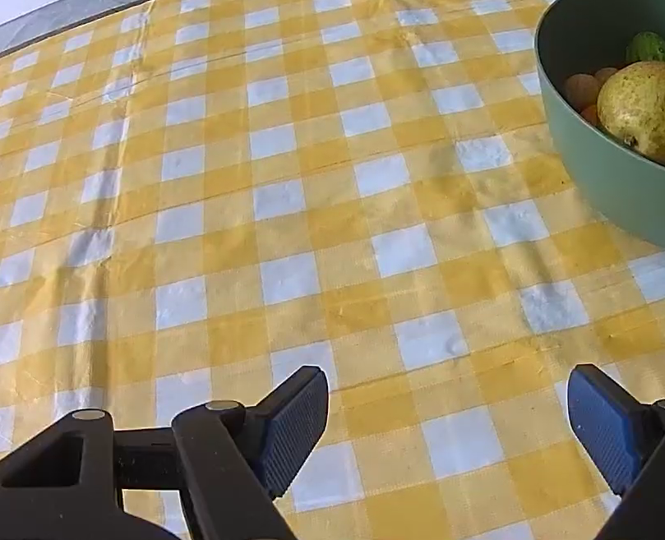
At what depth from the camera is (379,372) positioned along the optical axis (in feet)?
0.92

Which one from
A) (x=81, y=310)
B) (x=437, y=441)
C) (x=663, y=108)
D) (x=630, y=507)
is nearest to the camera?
(x=630, y=507)

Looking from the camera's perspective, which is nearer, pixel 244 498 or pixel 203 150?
pixel 244 498

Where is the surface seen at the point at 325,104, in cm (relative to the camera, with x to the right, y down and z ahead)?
(-0.6, -11.1, 40.6)

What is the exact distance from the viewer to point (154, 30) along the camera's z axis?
514 mm

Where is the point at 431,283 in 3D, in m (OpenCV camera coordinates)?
(0.050, 0.007, 0.305)

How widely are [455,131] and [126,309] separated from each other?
22.2 cm

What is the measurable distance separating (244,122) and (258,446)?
33.3 cm

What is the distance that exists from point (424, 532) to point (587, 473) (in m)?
0.07

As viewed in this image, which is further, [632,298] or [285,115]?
[285,115]

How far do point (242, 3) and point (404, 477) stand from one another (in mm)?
433

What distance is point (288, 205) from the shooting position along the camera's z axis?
1.161ft

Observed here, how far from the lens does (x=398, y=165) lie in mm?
356

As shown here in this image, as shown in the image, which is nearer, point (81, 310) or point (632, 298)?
point (632, 298)

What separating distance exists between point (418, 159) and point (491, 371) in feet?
0.47

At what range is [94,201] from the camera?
390 mm

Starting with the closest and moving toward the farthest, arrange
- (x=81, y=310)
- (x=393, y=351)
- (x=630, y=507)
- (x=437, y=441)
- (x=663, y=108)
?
(x=630, y=507) → (x=663, y=108) → (x=437, y=441) → (x=393, y=351) → (x=81, y=310)

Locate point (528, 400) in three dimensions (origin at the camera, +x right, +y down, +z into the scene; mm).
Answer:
(85, 59, 258)

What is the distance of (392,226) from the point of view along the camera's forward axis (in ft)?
1.09

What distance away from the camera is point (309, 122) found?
396mm

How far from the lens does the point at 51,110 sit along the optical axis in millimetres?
471

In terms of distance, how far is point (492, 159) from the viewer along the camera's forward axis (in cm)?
34.7

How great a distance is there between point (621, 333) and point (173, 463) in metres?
0.23
